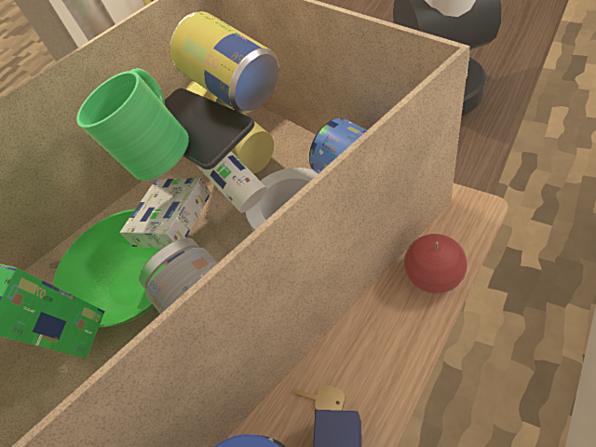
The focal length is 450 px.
### Report the depth value at the phone at column 208, row 127.
A: 0.189 meters
B: 0.507 meters
C: 0.309 meters
B

### the box at column 166, row 212 further from lens than point column 259, row 155
A: Yes
B: No
B

### How far away does the key at column 325, row 398 sit from the point where this was shot?
A: 0.211 meters
B: 0.458 meters
C: 0.993 meters
D: 0.097 meters
B

### For this image, determine the depth of the can at column 224, row 61.
A: 0.291 meters
B: 0.467 meters
B

### For this image, determine the depth of point column 250, row 444.
A: 0.310 meters
B: 0.072 meters
C: 0.645 meters
D: 0.149 meters
A

